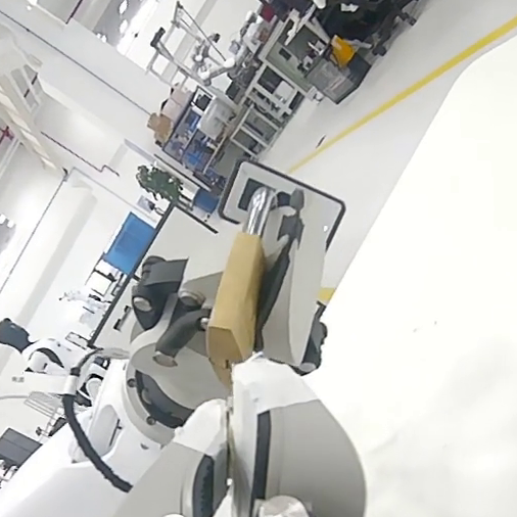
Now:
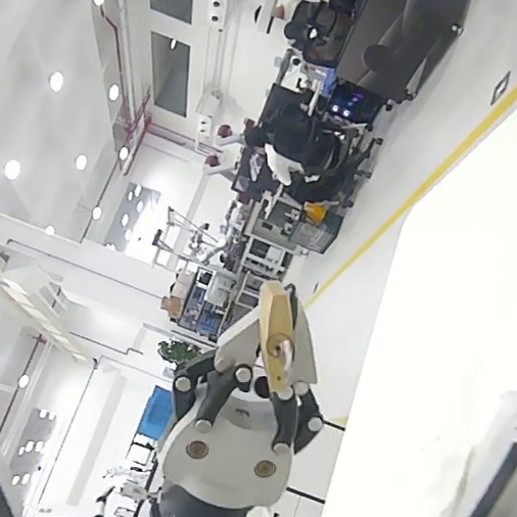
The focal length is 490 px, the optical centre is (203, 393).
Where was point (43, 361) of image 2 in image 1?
[7, 159]
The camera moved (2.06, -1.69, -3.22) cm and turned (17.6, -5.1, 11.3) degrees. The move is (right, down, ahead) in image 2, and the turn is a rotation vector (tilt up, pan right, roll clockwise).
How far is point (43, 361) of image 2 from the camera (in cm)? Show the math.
Same point in image 1: (7, 159)
Lens distortion: too large to triangulate
Depth ~ 788.9 cm
